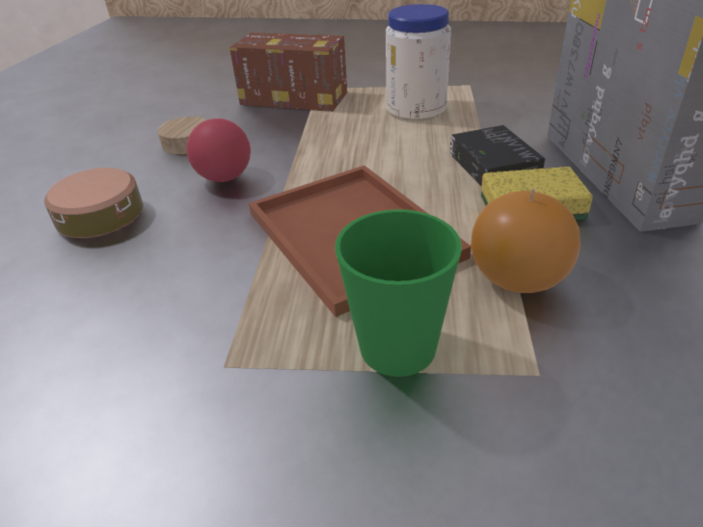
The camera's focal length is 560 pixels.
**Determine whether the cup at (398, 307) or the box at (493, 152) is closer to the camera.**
the cup

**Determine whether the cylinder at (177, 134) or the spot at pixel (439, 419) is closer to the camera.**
the spot at pixel (439, 419)

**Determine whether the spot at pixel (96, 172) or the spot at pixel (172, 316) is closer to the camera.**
the spot at pixel (172, 316)

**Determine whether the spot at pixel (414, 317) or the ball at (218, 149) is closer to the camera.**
the spot at pixel (414, 317)

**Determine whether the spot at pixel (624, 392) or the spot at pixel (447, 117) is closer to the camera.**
the spot at pixel (624, 392)

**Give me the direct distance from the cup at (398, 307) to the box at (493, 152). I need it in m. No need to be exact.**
approx. 0.31 metres

